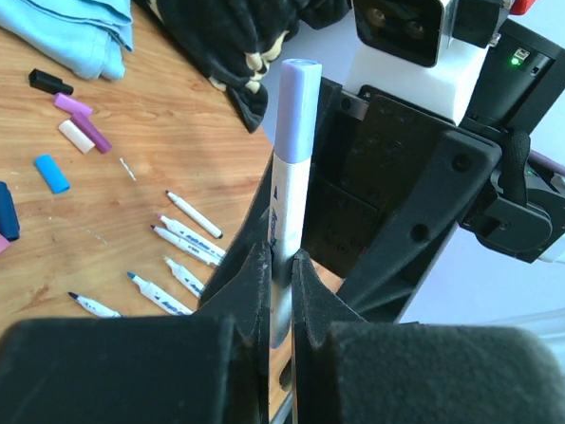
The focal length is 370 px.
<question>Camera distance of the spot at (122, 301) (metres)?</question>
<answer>About 0.300 m.</answer>
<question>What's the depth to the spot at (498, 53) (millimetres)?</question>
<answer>About 192 mm.</answer>
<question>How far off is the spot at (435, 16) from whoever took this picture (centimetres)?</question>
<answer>About 13.5 cm.</answer>
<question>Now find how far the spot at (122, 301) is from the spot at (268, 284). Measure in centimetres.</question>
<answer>About 23.5 cm.</answer>
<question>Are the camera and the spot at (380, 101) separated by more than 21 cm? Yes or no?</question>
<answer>No.</answer>
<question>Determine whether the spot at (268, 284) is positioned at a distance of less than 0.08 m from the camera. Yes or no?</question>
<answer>No.</answer>
